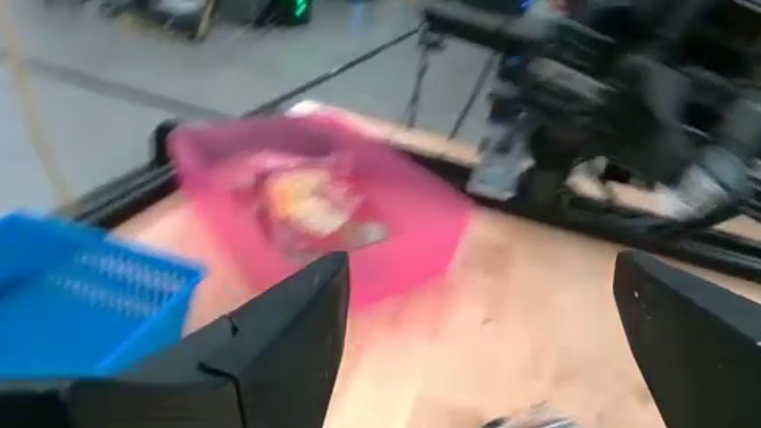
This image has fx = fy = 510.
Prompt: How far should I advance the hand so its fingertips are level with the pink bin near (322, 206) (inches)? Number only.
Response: 13.2

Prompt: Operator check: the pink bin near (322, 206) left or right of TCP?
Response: left

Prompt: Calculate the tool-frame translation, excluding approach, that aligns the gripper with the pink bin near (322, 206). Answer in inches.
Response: 4.6 left and 5.1 down

